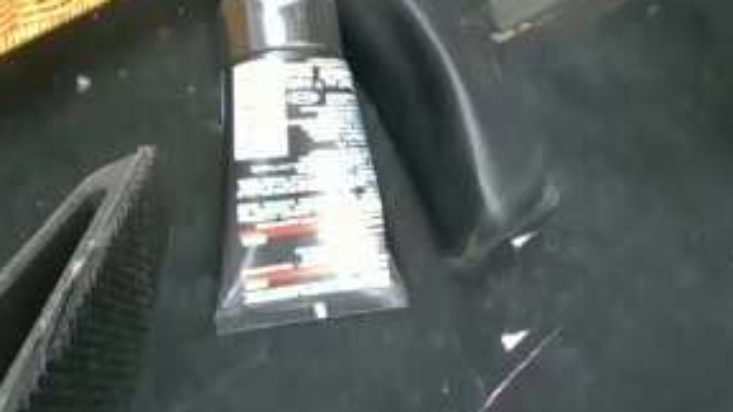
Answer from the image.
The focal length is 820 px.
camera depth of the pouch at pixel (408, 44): 33.7 cm.
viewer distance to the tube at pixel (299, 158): 31.1 cm.
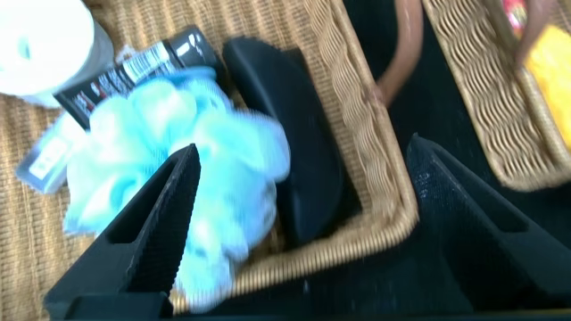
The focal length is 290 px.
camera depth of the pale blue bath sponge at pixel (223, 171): 16.4 cm.
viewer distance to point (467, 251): 8.3 cm.
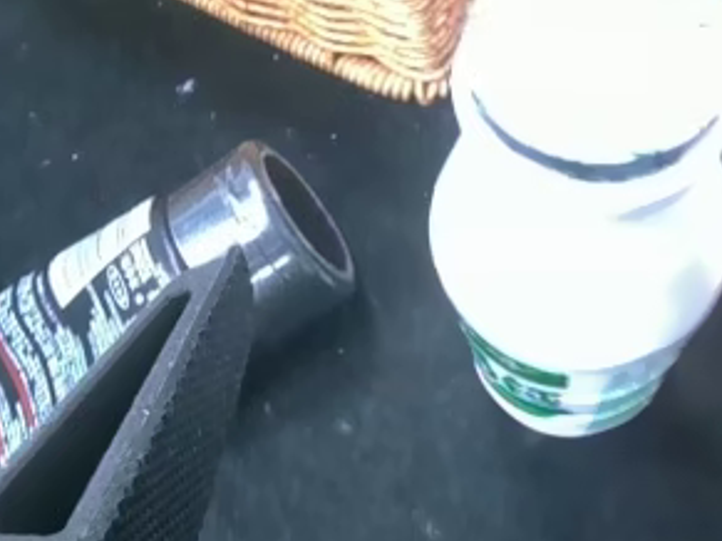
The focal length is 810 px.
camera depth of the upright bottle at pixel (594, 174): 8.6 cm.
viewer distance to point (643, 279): 11.1 cm.
